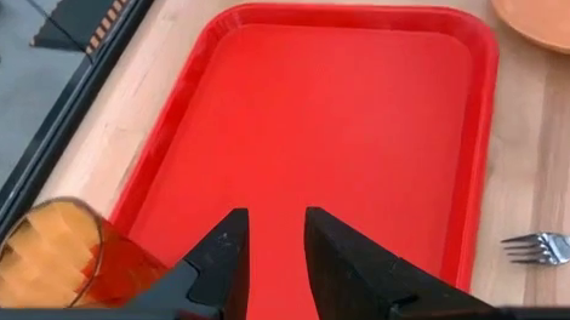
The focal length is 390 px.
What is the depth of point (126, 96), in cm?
55.5
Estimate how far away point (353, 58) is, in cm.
46.8
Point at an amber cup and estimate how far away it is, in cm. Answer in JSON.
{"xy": [72, 264], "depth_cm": 32.3}
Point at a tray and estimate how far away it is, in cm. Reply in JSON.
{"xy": [328, 109], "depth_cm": 44.6}
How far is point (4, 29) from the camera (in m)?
2.478
